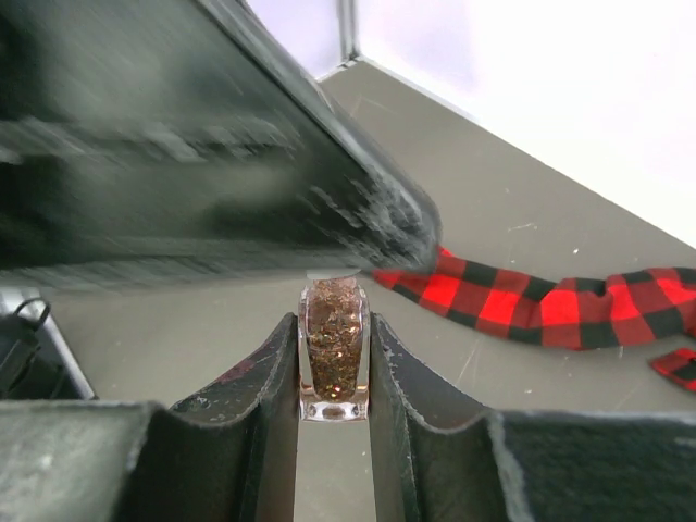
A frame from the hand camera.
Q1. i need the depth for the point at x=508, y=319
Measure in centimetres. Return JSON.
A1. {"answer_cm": 49.8}

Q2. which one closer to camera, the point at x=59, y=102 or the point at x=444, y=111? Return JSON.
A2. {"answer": "point at x=59, y=102"}

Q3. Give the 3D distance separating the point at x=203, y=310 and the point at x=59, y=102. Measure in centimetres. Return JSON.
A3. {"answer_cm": 52.3}

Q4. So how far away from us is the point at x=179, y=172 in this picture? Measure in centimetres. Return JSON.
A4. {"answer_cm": 7.3}

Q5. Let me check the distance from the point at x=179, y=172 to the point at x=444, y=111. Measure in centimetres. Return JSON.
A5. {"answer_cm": 77.0}

